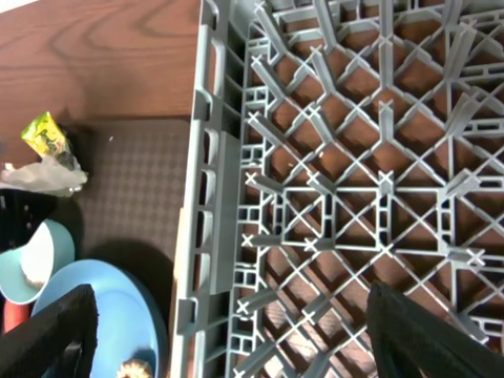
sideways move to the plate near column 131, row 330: Left: 0.128 metres.
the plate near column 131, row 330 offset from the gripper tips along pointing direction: 0.233 metres.
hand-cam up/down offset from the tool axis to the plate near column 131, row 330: Down: 0.261 metres.
